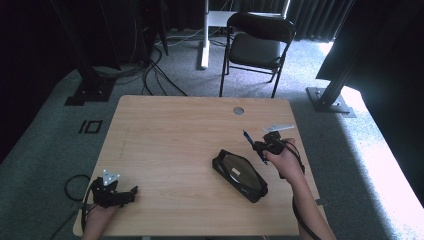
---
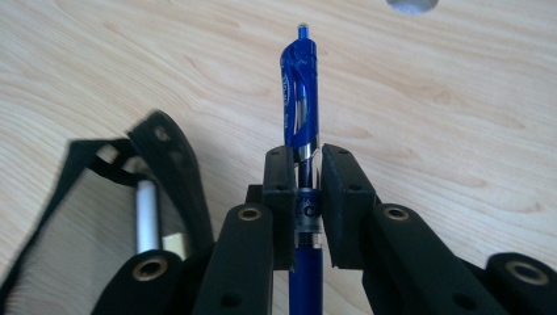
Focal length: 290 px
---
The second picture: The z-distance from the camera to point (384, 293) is 65 mm.
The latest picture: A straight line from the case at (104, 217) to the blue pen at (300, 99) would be 185 mm long.
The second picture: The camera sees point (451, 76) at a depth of 236 mm.
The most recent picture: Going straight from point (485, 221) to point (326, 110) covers 135 mm.
